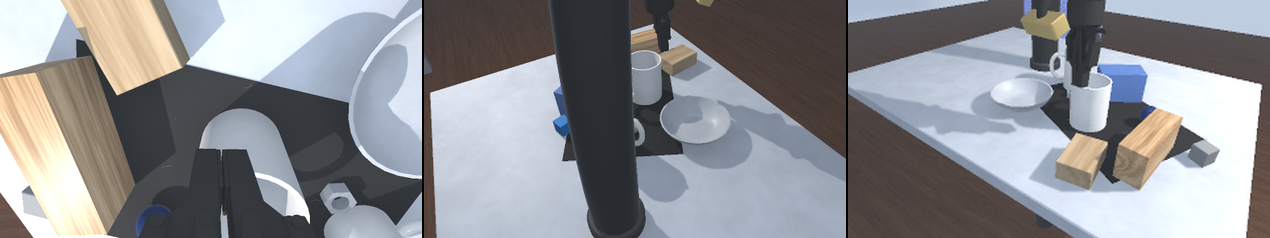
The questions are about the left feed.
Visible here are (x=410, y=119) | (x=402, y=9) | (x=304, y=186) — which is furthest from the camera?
(x=304, y=186)

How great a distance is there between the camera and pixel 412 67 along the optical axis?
0.18 metres

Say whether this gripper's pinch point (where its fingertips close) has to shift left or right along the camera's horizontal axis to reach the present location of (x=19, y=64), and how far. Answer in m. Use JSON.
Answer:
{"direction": "left", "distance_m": 0.175}

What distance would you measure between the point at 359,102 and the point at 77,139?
215mm

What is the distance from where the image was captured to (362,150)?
179 millimetres

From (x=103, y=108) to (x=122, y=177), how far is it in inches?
2.72

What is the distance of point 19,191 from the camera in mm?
276

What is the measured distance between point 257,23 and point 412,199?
227mm

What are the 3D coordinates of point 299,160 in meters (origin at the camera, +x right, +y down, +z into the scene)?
(0.084, 0.039, 0.226)

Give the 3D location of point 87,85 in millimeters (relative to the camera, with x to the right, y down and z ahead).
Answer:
(-100, -27, 192)

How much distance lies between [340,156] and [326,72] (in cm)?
8.3

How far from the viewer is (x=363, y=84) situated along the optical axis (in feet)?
0.59

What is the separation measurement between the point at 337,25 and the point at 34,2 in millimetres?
236

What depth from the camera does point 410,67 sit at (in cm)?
18.0

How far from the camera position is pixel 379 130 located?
197 mm

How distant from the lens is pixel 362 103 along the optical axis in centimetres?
18.7

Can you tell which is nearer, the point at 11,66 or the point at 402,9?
the point at 402,9

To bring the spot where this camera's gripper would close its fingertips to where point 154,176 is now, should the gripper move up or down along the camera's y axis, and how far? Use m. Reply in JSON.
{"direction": "down", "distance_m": 0.038}

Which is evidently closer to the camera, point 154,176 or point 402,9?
point 402,9

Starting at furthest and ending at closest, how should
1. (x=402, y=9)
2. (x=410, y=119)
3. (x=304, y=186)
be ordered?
(x=304, y=186) > (x=410, y=119) > (x=402, y=9)

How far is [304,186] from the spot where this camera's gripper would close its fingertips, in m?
0.16

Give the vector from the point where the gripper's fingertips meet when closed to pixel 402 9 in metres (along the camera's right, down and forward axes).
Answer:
(0.133, -0.099, 0.055)

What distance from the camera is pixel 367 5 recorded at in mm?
171

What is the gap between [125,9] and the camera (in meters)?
0.15

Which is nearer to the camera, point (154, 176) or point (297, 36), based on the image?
point (297, 36)

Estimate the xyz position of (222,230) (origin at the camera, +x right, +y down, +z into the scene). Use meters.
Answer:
(0.008, 0.082, 0.174)

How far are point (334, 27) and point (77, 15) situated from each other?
181 mm
